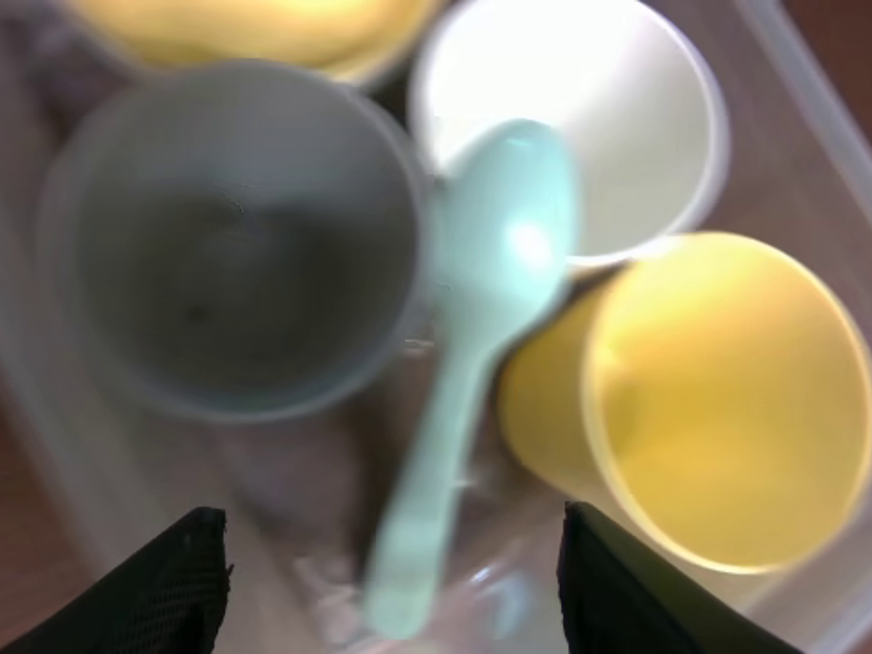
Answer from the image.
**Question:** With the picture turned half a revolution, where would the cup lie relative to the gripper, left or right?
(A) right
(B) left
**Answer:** A

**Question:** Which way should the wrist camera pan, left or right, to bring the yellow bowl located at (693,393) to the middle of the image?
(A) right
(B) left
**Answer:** A

